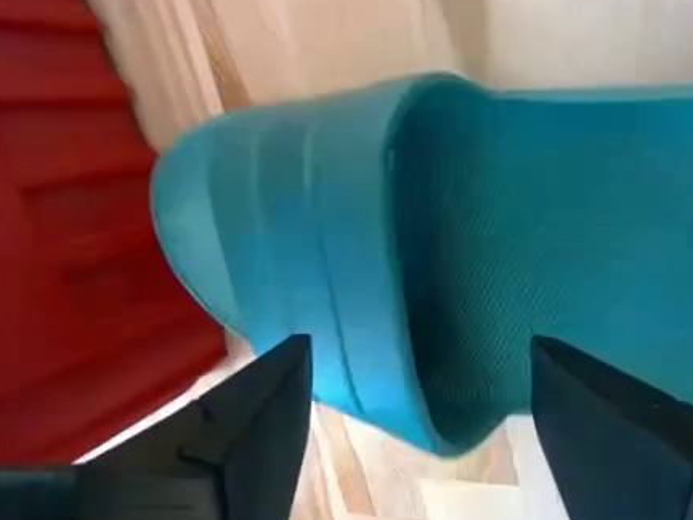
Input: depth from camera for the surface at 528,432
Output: 0.189 m
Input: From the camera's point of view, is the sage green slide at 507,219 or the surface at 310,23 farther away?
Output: the surface at 310,23
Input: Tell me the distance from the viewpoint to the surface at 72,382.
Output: 0.182 m
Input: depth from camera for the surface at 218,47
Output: 0.222 m
